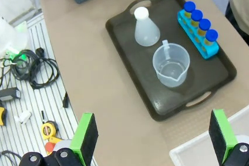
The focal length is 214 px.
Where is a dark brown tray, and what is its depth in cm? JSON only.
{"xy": [132, 49], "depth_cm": 69.8}
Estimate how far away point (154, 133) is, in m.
0.58
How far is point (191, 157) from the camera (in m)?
0.54
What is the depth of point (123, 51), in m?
0.70
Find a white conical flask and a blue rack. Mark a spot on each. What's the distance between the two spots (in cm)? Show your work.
White conical flask: pixel (145, 29), depth ≈ 62.3 cm
Blue rack: pixel (198, 36), depth ≈ 62.3 cm
Offset across the image ≈ 15.8 cm
Depth offset = 62.3 - 62.3 = 0.0 cm
Total distance = √(offset across the image² + depth offset²) = √(15.8² + 0.0²) = 15.8 cm
